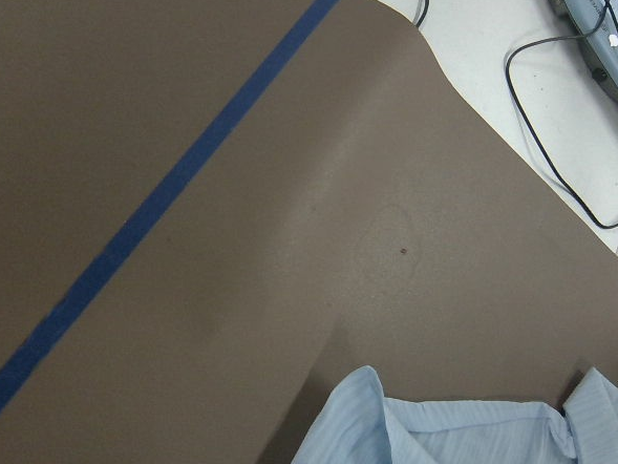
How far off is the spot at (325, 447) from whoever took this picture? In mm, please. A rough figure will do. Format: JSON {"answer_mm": 213}
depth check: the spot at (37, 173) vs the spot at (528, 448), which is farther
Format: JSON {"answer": "spot at (528, 448)"}
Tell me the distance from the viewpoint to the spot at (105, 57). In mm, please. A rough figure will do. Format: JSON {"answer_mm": 220}
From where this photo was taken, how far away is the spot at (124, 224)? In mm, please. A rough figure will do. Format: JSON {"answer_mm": 211}
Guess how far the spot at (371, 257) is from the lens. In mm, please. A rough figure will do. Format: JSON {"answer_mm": 266}
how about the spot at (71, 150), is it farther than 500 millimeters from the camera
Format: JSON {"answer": false}
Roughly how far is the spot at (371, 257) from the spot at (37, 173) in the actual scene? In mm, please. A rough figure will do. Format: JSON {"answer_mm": 164}
